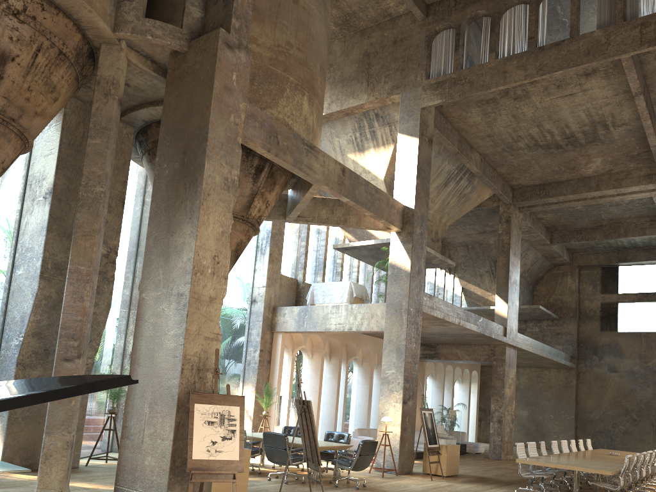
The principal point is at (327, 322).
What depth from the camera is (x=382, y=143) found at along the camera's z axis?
15.5 m

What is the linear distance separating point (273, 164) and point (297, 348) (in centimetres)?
711

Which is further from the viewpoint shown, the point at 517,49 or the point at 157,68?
the point at 517,49

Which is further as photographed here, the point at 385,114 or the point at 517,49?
the point at 385,114

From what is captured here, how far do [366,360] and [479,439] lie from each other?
37.6 ft

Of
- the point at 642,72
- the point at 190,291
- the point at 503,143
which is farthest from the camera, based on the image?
the point at 503,143

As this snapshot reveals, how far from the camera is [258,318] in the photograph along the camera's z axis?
15.9 metres

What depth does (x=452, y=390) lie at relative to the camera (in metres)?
25.3

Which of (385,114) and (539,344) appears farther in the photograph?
(539,344)

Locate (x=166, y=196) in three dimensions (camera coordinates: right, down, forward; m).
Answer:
(-2.25, -1.75, 7.83)

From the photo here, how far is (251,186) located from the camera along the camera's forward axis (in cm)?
1073

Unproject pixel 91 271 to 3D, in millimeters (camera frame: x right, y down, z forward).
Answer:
(-3206, -690, 7646)

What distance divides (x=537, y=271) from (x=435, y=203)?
10.9 meters

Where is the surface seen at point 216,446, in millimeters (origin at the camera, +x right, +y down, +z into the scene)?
(-1349, 1497, 6793)

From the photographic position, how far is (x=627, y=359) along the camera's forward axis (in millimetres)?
25298

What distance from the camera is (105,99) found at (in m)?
7.94

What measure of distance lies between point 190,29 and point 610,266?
78.0ft

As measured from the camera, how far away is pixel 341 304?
15.6 meters

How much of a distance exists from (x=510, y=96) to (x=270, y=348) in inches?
359

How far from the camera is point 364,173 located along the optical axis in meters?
16.2

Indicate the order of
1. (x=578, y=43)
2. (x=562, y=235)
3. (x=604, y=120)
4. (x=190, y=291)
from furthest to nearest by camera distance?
(x=562, y=235) → (x=604, y=120) → (x=578, y=43) → (x=190, y=291)

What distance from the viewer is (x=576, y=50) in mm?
11722

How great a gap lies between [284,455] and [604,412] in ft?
67.0
